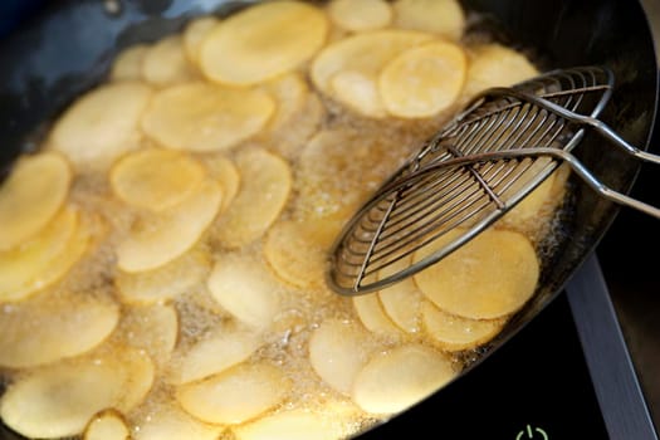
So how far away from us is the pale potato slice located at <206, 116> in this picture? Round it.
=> 49 cm.
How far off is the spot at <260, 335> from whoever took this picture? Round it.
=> 41 cm.
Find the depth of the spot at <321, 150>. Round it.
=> 46 cm.
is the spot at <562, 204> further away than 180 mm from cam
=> Yes.
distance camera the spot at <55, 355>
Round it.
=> 42 cm.
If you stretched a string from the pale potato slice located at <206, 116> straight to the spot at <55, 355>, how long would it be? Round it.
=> 13 cm.
